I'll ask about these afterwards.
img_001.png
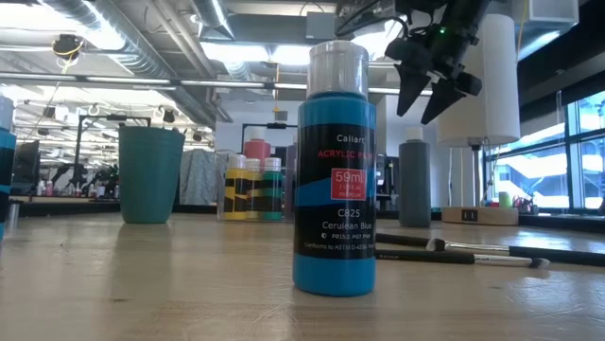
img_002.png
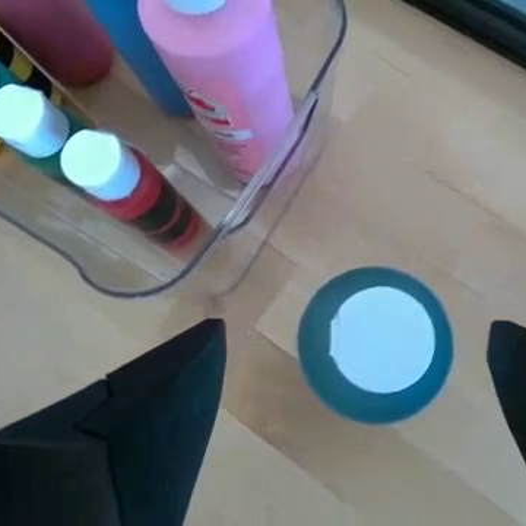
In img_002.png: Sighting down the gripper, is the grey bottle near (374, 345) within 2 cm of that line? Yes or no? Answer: Yes
